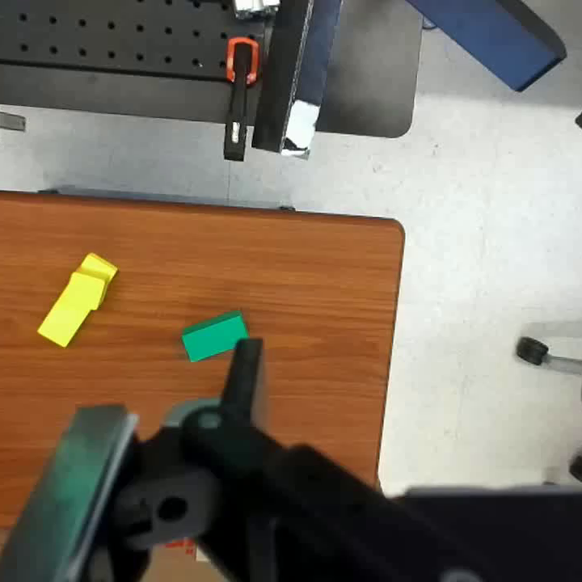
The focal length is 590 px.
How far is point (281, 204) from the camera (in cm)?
129.2
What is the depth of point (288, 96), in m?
0.540
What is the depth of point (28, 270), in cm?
56.0
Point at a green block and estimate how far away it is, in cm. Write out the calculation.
Location: (210, 338)
Edge pixels: (185, 347), (244, 325)
Apparent size = sqrt((244 - 185)^2 + (347 - 325)^2) = 63 px
Real size: about 5.9 cm
Distance from the camera = focal length * real size / apparent size = 590 * 5.9 / 63 = 55.3 cm
